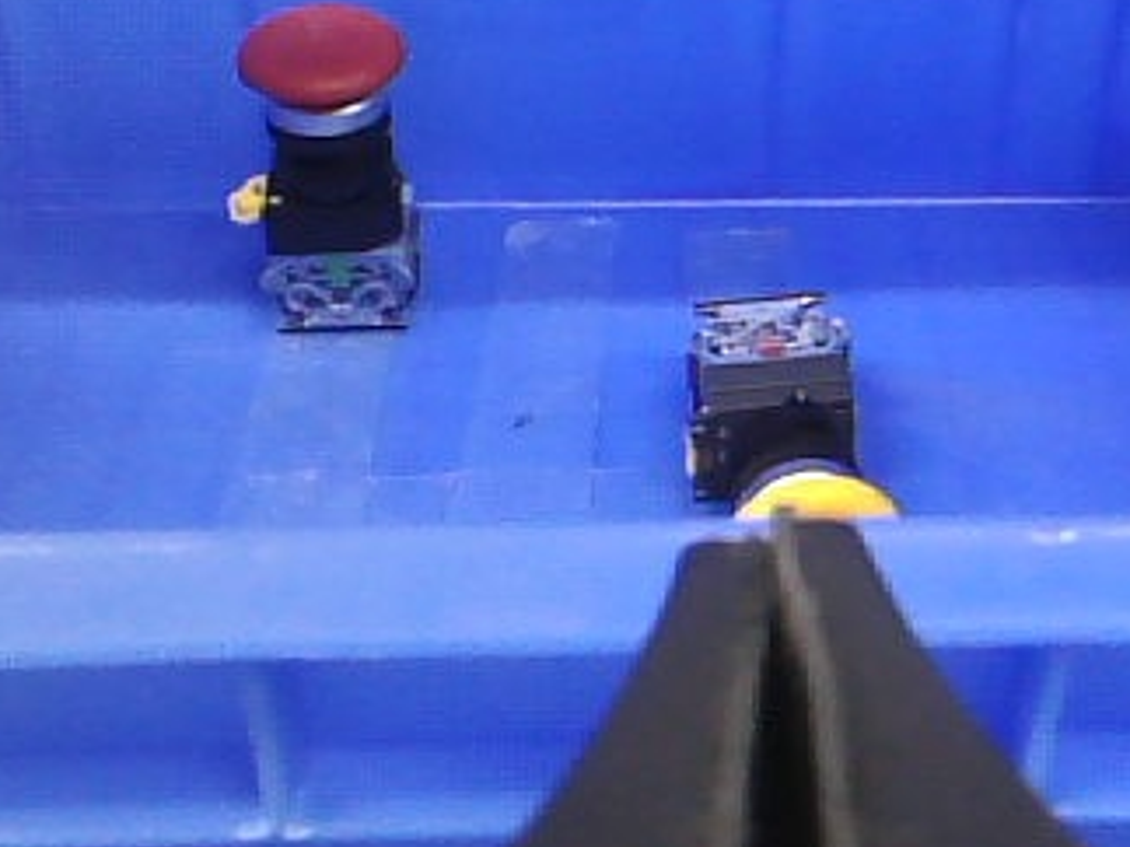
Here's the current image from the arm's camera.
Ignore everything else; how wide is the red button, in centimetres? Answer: 3.5
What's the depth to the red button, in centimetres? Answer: 37.4
